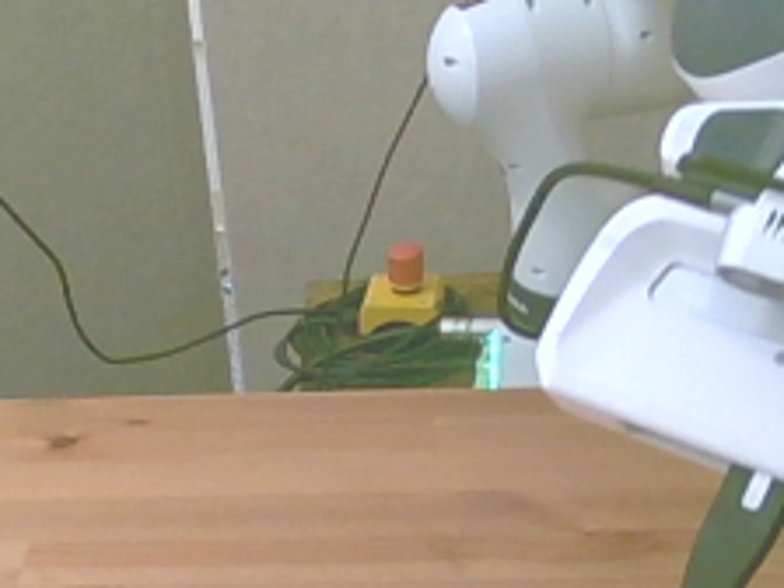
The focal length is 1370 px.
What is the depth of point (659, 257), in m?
0.453
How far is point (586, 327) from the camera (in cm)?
45.6
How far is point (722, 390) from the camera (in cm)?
43.3
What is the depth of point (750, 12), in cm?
46.5
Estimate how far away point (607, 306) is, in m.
0.455
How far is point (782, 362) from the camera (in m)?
0.428
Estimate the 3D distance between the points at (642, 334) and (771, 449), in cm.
5.7
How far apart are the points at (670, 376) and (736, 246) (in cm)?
4.7
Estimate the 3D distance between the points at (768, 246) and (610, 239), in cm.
5.1
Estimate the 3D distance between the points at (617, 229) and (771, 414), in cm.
8.1
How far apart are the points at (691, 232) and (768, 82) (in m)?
0.078
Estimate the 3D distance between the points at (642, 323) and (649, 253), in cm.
2.4
